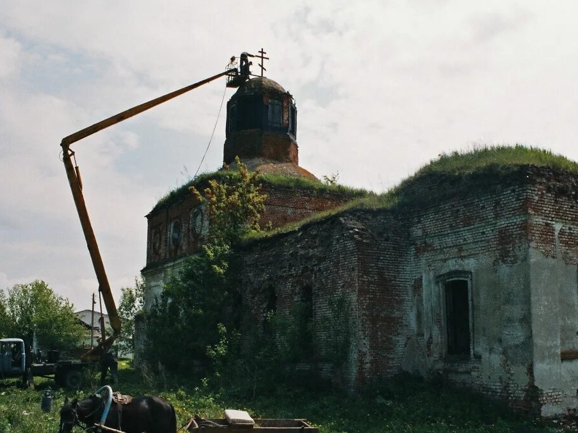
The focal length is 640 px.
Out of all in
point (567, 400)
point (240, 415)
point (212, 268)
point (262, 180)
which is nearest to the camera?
point (240, 415)

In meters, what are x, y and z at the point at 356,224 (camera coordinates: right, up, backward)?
(1.60, -0.20, -15.11)

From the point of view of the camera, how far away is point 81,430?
11.2m

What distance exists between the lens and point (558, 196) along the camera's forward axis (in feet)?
41.8

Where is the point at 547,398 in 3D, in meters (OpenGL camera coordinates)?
(4.85, -3.42, -11.71)

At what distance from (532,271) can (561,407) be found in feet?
8.59

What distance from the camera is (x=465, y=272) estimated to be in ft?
44.2

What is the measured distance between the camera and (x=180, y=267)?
25.3 metres

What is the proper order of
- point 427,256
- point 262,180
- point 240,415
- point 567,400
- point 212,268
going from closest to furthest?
point 240,415
point 567,400
point 427,256
point 212,268
point 262,180

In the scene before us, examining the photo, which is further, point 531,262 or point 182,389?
point 182,389

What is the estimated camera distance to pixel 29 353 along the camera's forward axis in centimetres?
2128

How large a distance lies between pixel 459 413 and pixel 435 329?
8.16 feet

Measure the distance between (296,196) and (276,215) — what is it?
3.86ft

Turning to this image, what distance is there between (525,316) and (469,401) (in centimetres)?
208

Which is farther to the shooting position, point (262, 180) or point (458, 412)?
point (262, 180)

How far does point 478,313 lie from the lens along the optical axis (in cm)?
1310

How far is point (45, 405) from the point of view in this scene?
1414cm

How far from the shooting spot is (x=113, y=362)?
829 inches

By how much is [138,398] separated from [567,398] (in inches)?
315

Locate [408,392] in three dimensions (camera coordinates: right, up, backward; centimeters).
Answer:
(257, -378, -1355)

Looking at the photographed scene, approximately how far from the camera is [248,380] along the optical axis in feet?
52.7

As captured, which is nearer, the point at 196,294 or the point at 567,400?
the point at 567,400

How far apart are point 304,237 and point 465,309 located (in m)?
4.89
